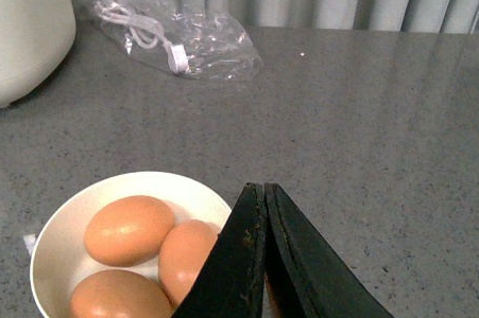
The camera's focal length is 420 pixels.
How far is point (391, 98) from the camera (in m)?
0.469
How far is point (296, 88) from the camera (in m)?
0.482
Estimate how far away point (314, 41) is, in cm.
59.0
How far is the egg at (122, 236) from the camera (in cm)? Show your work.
Real span ≈ 4.7 cm
Edges: (107, 264), (147, 196)
Span in the image = √((147 − 107)² + (264 − 196)²) = 79 px
Distance = focal length × real span / span in the image = 420 × 4.7 / 79 = 25.0 cm
